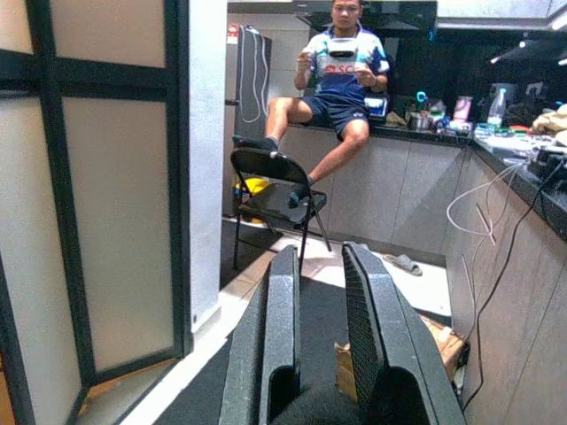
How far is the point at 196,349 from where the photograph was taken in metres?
1.322

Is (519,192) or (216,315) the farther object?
(216,315)

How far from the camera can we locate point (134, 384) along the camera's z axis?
116.1 centimetres

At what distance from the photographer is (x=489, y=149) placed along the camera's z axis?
54.97 inches

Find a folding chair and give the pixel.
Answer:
(274, 190)

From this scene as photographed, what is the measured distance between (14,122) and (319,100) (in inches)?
57.58

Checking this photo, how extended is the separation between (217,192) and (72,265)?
497 mm

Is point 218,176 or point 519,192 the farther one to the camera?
point 218,176

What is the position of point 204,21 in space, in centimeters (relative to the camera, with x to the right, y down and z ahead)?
(-22.6, -53.0, 102.3)

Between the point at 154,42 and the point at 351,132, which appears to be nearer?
the point at 154,42

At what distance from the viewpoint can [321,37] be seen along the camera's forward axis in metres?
1.895

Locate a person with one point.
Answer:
[335, 89]

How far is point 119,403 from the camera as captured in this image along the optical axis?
43.08 inches

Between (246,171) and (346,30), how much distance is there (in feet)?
2.941

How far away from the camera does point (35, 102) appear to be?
0.797 meters

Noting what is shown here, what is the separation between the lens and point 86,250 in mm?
975

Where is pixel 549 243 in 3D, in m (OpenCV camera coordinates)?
(0.534, 0.072, 0.719)

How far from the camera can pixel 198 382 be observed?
118.7 cm

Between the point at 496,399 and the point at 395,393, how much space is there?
0.980 m
